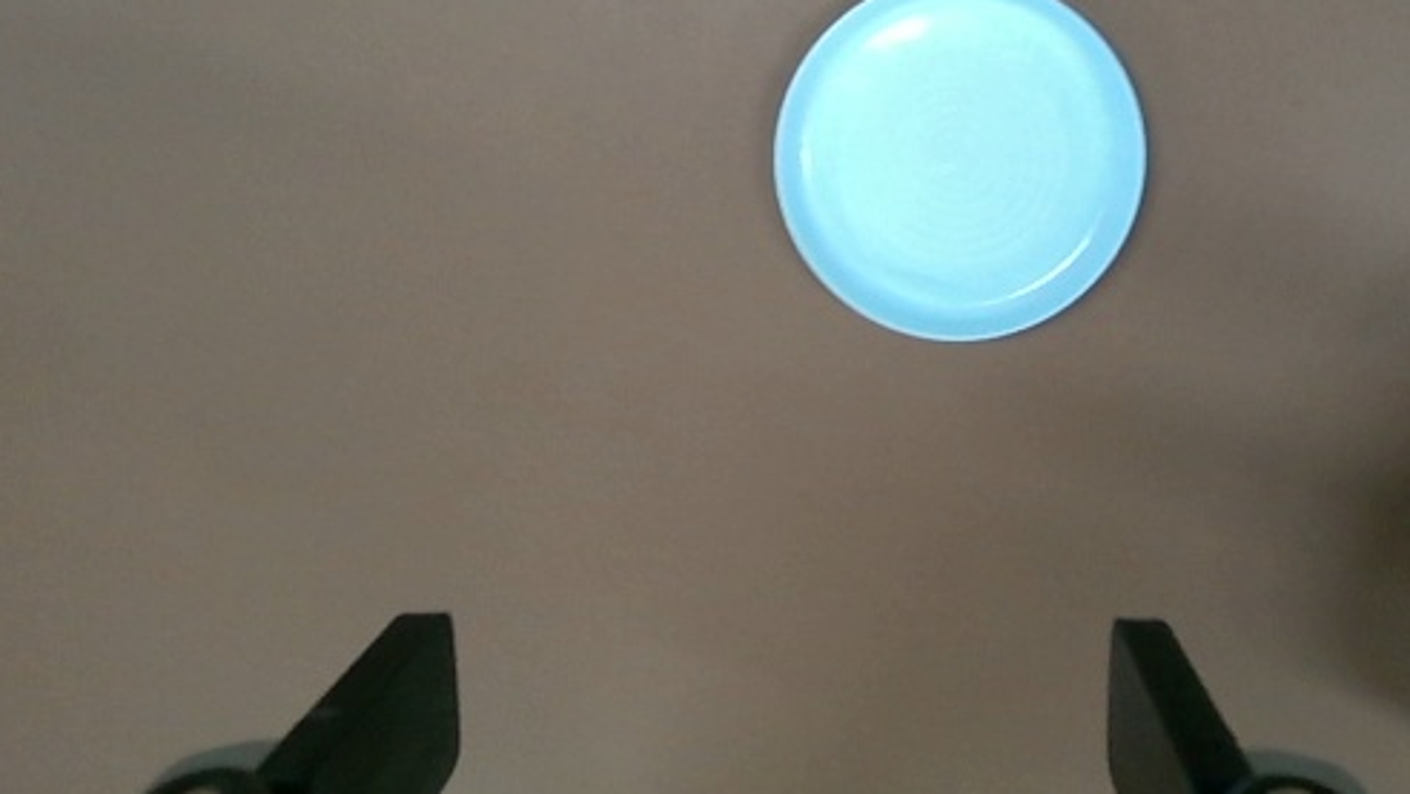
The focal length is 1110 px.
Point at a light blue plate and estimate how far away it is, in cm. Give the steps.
Pixel: (961, 156)
Edges: (829, 288), (1091, 26)
Size in the image = √((1091 − 829)² + (288 − 26)²) = 371 px
Physical size ≈ 18.7 cm
Depth = focal length × physical size / size in the image = 1110 × 18.7 / 371 = 55.9 cm
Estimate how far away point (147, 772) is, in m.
0.707
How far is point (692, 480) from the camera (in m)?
0.627
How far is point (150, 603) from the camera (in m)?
0.686
